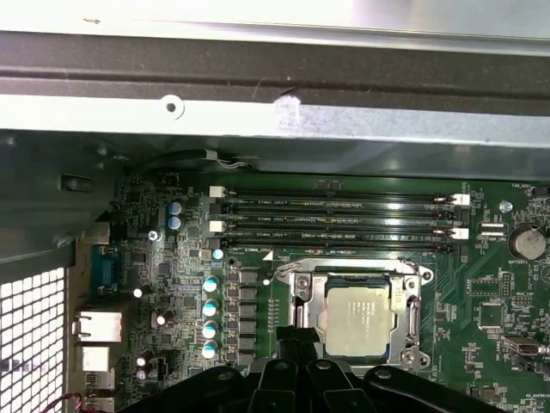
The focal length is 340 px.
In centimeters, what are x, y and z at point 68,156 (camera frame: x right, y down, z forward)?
(-7.8, -2.0, 12.6)

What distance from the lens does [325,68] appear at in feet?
0.218

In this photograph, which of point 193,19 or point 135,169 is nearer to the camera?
point 135,169

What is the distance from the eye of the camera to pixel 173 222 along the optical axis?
0.206m

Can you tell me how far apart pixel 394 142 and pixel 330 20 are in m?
0.208

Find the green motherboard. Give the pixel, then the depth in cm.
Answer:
(481, 343), 22.3 cm

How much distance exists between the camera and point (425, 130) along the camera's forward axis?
69 millimetres

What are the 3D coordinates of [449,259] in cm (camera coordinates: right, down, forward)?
(11.4, 3.2, 22.2)

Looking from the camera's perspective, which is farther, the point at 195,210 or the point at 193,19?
the point at 193,19

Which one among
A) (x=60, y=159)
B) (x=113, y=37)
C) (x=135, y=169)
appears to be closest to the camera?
(x=113, y=37)

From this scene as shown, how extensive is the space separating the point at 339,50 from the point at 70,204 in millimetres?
119

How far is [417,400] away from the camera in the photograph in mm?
97

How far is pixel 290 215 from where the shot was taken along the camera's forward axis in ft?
0.708

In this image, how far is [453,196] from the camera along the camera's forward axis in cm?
20.5

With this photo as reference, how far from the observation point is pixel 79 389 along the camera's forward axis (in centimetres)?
19.1

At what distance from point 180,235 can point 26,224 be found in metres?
0.103

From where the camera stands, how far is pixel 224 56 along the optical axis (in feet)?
0.216
